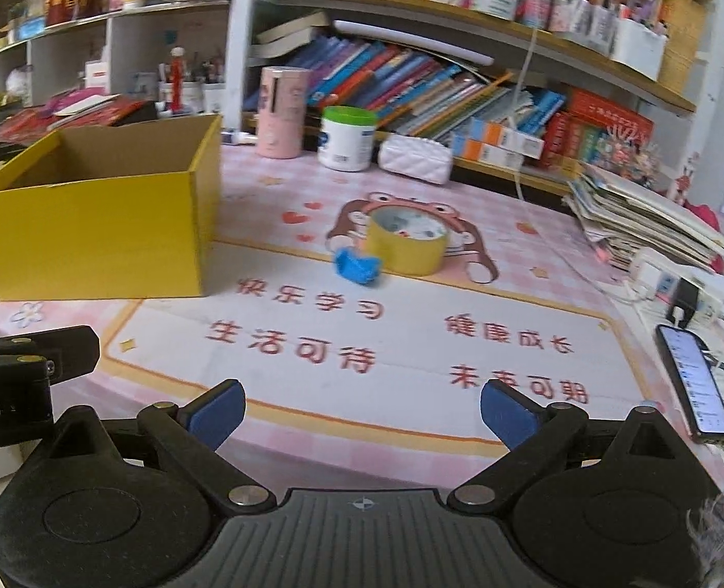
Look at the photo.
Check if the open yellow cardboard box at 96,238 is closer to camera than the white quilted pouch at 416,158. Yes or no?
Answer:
yes
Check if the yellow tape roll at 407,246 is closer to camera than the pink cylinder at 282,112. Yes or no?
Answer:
yes
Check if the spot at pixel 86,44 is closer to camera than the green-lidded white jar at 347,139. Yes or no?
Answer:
no
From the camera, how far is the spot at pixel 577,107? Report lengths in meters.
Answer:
0.660 meters
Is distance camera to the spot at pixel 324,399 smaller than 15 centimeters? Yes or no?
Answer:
no
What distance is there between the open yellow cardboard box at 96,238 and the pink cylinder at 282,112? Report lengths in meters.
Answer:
0.435 meters
